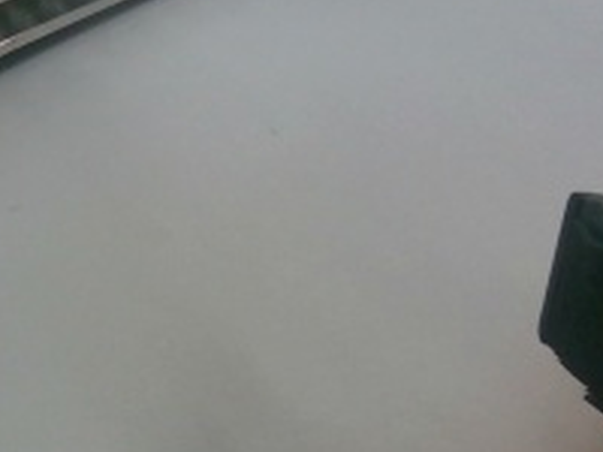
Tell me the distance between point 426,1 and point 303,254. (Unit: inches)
Somewhere around 7.3 inches.

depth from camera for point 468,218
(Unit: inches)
Point 468,218 sits about 9.7 inches away.

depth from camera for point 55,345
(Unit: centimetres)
Roughly 20.5 centimetres.

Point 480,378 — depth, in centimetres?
Somewhere near 20.2 centimetres.

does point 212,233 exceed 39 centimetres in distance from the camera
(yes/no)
no

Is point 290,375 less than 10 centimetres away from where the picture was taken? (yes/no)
no

